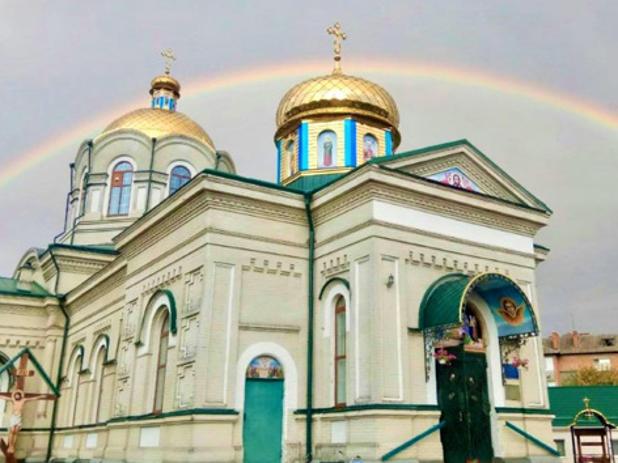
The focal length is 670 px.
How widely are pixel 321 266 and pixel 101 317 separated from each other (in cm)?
951

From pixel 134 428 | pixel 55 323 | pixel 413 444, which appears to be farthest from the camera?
pixel 55 323

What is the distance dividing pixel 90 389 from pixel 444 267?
493 inches

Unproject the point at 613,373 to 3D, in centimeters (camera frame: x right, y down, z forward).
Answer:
(2128, 995, 4599)

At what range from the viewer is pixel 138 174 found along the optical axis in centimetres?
2705

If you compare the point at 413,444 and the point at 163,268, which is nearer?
the point at 413,444

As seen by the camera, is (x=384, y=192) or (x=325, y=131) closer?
(x=384, y=192)

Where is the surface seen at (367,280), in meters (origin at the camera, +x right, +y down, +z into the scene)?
(1.17, 0.98, 13.36)

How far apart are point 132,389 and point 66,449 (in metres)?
7.38

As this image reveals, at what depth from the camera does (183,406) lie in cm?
1342

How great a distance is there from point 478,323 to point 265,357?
4.81 meters

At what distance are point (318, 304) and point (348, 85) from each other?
701cm

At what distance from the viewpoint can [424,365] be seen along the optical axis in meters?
13.3

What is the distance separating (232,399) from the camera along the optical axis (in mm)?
13359

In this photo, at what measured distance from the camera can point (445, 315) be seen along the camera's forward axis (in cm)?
1298

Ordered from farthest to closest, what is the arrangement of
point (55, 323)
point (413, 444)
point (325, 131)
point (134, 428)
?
point (55, 323), point (325, 131), point (134, 428), point (413, 444)

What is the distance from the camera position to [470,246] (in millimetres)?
14969

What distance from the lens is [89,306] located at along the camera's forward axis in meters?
22.7

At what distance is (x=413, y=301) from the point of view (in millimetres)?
13645

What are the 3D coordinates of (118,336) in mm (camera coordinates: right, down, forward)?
(-5376, 2977, 19507)

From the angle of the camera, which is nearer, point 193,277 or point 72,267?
point 193,277

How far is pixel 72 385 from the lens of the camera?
23.2 m

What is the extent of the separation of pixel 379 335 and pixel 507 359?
3756 millimetres
